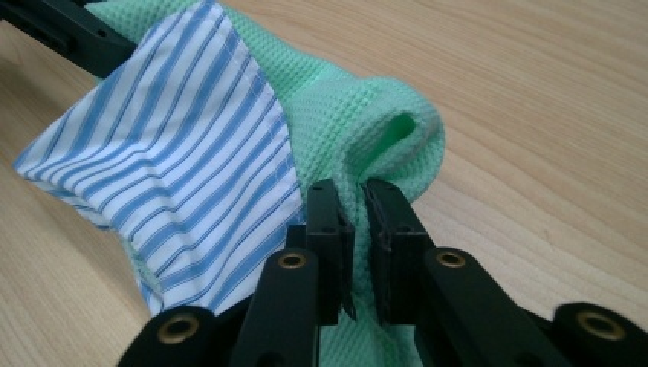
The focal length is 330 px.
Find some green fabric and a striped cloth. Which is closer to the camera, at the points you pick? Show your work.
Green fabric: pixel (366, 127), depth ≈ 9.1 cm
Striped cloth: pixel (165, 156), depth ≈ 12.1 cm
Comparison: 9.1 < 12.1
Closer to the camera: green fabric
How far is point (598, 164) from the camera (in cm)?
16.4
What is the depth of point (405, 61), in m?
0.203
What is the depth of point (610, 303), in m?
0.134
